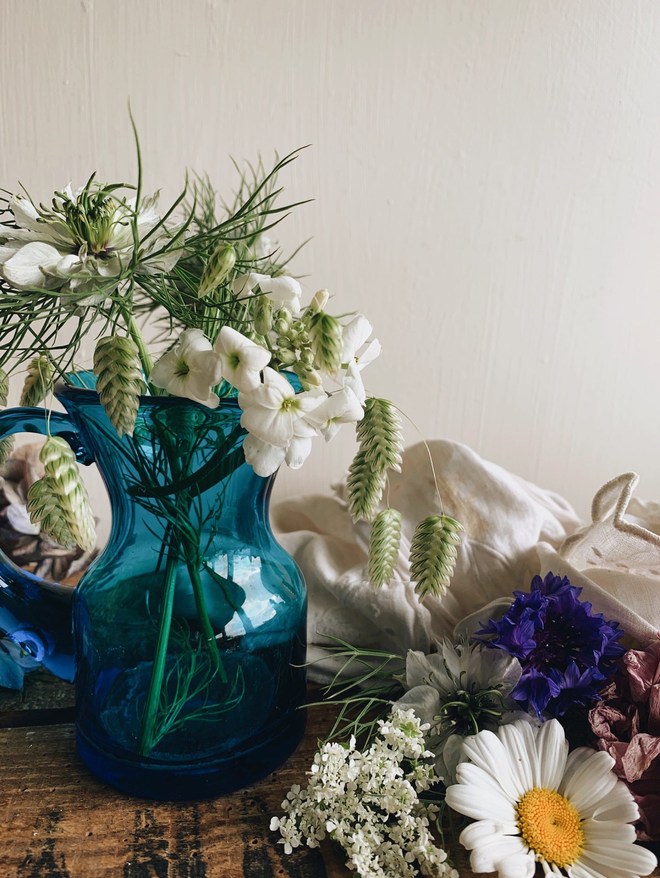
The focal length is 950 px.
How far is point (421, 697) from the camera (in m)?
0.29
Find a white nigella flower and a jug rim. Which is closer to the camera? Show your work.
White nigella flower: pixel (459, 695), depth ~ 29.3 cm
Jug rim: pixel (144, 400), depth ~ 25.2 cm
Compare the depths: 25.2 < 29.3
Closer to the camera: jug rim
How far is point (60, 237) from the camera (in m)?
0.24
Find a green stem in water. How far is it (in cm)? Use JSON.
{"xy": [159, 658], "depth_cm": 27.0}
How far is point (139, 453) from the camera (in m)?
0.27
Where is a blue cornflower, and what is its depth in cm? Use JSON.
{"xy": [557, 645], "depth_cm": 28.9}
